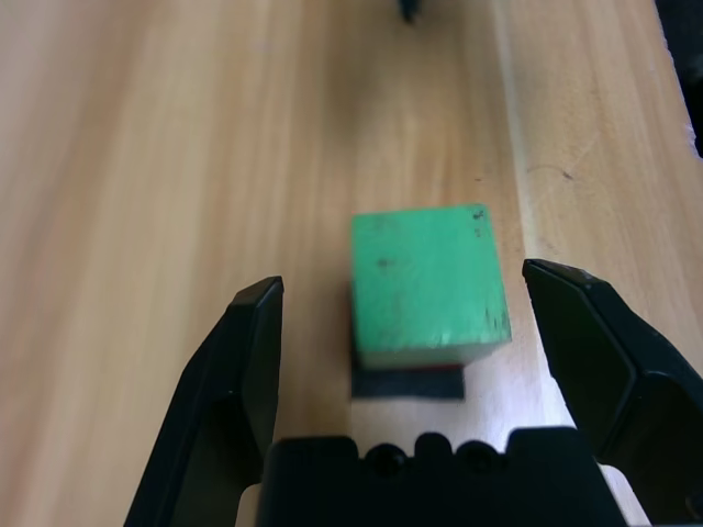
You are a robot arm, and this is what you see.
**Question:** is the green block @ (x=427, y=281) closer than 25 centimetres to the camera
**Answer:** Yes.

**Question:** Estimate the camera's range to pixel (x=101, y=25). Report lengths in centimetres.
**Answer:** 26.7 centimetres.

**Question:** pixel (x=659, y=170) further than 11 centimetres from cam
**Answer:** Yes.

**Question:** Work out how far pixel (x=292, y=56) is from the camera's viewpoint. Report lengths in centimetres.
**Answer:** 25.0 centimetres.

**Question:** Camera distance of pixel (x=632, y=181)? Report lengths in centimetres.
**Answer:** 21.0 centimetres.

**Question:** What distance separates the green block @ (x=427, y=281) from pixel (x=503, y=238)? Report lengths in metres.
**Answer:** 0.091 metres.

